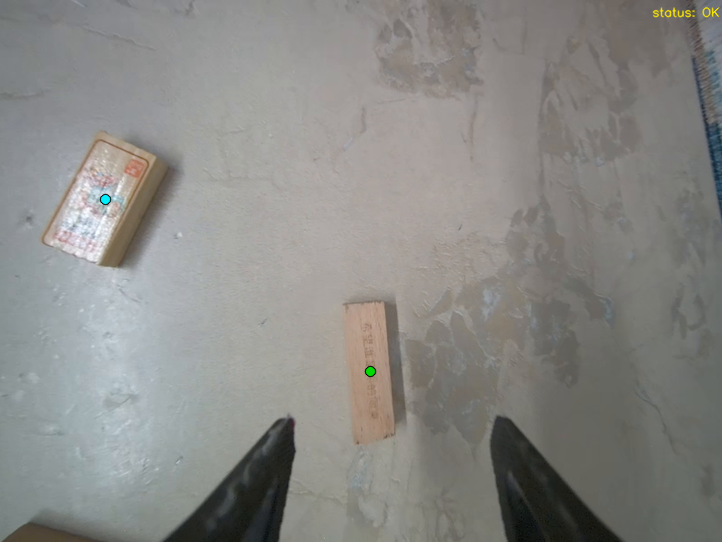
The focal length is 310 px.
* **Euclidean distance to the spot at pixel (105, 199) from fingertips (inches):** 7
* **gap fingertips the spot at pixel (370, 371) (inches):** 3
